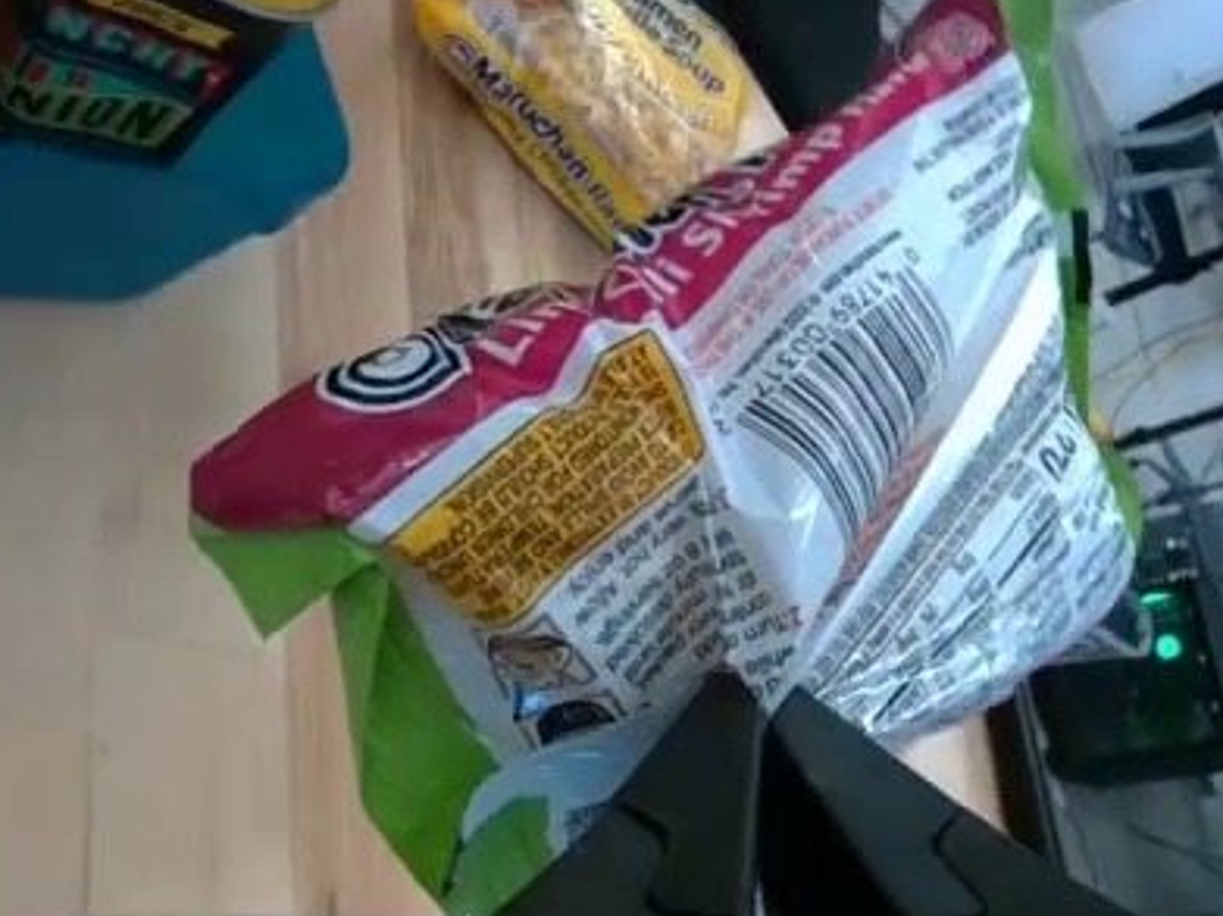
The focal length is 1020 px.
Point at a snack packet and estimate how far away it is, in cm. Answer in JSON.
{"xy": [730, 464], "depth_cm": 10.6}
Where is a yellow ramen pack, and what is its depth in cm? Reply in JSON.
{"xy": [605, 76], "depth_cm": 35.2}
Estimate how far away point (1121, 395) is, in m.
3.900
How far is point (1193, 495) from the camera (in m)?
3.461
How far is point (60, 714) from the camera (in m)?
0.204
